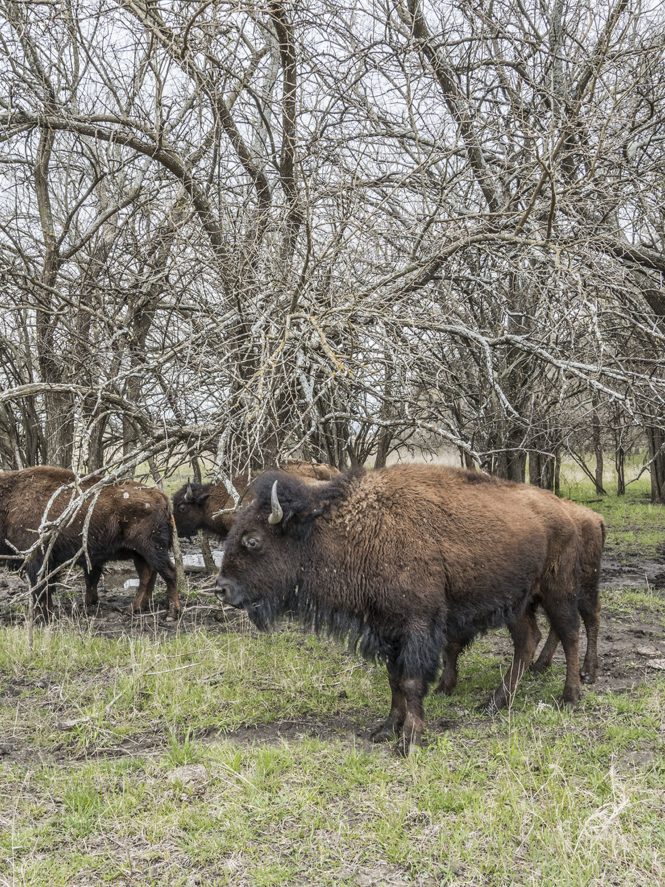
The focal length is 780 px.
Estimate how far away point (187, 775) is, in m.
5.016
